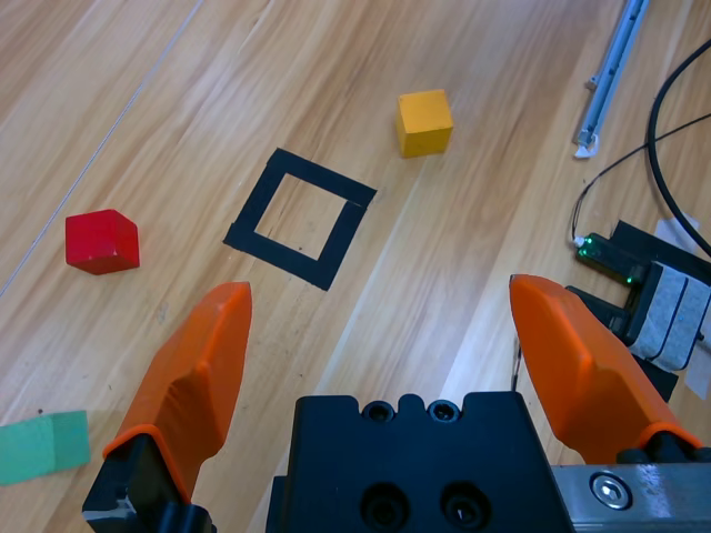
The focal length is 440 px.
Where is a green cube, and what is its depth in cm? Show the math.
Location: (43, 448)
Endpoints: (34, 418), (49, 473)
Size in the image = √((49 - 34)² + (473 - 418)²) = 57 px
Real size ≈ 4.1 cm
Distance from the camera = focal length · real size / size in the image = 440 · 4.1 / 57 = 31.6 cm
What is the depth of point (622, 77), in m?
0.416
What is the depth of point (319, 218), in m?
0.387
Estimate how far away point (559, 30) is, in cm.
43.2
